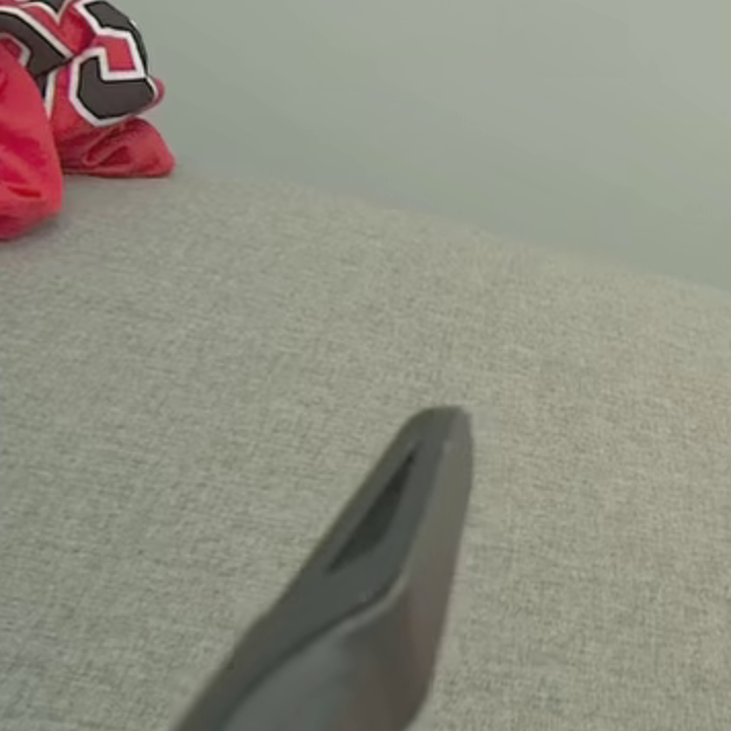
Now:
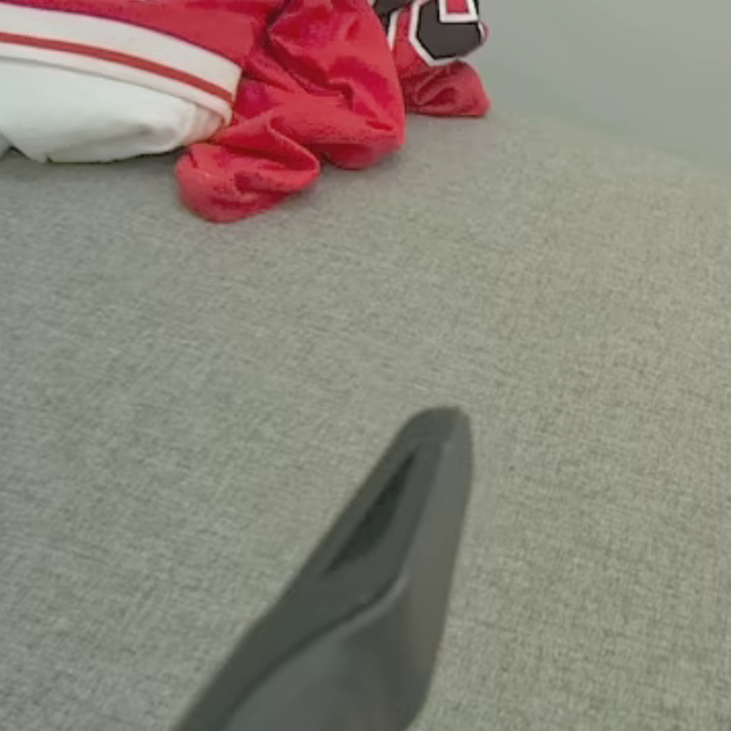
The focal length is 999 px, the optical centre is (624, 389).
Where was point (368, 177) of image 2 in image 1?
[16, 248]
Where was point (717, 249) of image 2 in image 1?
[407, 301]
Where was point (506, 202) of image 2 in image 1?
[178, 265]
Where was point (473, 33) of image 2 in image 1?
[143, 91]
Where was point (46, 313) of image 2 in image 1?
out of view
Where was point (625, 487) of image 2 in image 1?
[269, 559]
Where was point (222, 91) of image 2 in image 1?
out of view
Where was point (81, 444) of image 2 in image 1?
out of view
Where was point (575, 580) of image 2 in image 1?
[200, 664]
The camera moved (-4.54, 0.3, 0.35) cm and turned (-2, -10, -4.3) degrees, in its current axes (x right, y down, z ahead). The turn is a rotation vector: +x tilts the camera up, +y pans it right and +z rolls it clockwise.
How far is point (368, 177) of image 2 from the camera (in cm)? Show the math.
In image 1: (16, 248)
Lens distortion: too large to triangulate
Estimated depth ≈ 34.7 cm
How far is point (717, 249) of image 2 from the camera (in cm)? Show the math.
In image 1: (407, 301)
Lens distortion: small
Without the rotation = (407, 301) rotated by (2, 10, 4.3) degrees = (592, 259)
Disparity in x = 592 - 717 = -125 px
Pixels from centre = 592 - 624 = -32 px
Depth = (focal length * move right - pixels from centre * move ahead) / disparity = (999 * (-4.54) - (-32) * 0.35) / (-125) = (-4535.46 - (-11.2)) / (-125) = -4524.26 / (-125) = 36.2 cm
